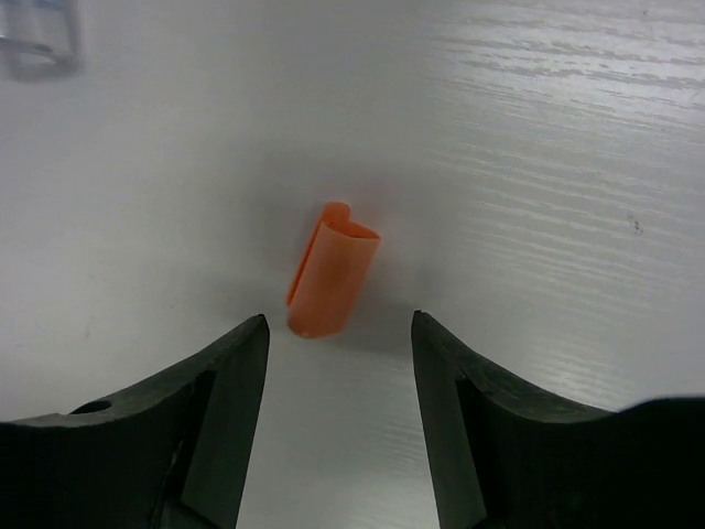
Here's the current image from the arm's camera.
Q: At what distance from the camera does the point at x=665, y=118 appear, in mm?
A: 129 mm
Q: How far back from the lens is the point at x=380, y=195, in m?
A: 0.150 m
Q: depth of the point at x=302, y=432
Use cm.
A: 18.1 cm
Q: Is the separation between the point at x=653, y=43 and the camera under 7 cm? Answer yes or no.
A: no
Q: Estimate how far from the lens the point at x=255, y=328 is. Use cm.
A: 12.9 cm
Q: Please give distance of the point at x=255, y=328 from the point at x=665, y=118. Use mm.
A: 138 mm
